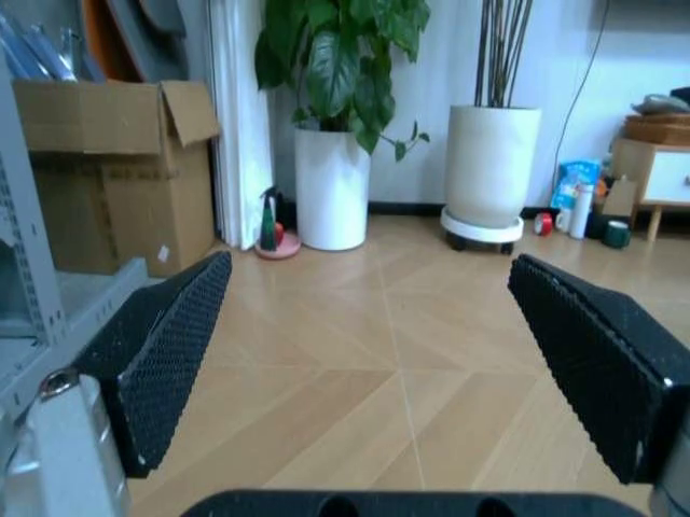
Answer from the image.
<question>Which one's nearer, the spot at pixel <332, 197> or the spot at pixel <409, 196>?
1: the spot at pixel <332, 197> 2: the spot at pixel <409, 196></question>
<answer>1</answer>
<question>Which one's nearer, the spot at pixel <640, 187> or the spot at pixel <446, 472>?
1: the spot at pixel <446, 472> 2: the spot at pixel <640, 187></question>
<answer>1</answer>
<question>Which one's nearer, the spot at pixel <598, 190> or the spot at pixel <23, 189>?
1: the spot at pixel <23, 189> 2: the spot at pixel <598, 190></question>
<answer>1</answer>
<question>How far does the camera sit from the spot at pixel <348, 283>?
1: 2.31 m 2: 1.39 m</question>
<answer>2</answer>
